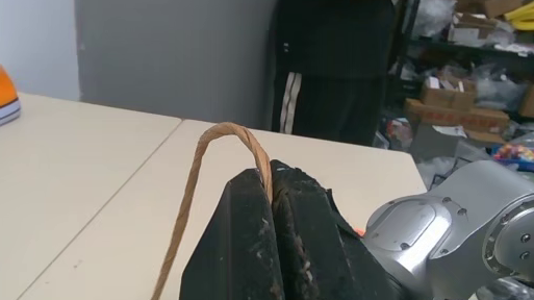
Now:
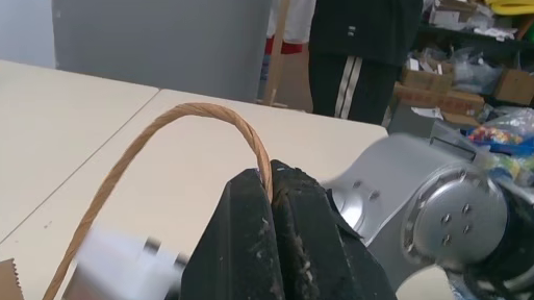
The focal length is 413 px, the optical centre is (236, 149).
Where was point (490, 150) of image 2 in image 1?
[518, 169]
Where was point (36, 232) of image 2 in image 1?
[67, 272]
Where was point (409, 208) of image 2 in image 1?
moved
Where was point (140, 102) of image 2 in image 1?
[164, 133]
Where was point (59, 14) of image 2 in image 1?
[83, 46]
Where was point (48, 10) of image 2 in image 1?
[72, 44]
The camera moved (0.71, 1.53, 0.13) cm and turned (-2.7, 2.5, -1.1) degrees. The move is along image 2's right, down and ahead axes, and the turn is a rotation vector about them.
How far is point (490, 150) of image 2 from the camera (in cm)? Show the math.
In image 1: (518, 169)
Lens distortion: small
With the camera's turn undone = (518, 169) rotated by (2.7, -2.5, 1.1) degrees = (492, 154)
Disparity in y = 154 - 150 = 4 px, too small to triangulate
Estimated depth ≈ 154.0 cm
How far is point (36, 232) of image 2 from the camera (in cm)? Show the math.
In image 1: (67, 272)
Lens distortion: small
With the camera's turn undone = (67, 272) rotated by (2.7, -2.5, 1.1) degrees = (46, 250)
Disparity in y = 250 - 232 = 18 px
Pixels from centre = 250 - 149 = 101 px
Depth = (focal length × move down - pixels from centre × move ahead) / disparity = (413 × 1.53 - 101 × 0.13) / 18 = (631.89 - 13.13) / 18 = 618.76 / 18 = 34.4 cm
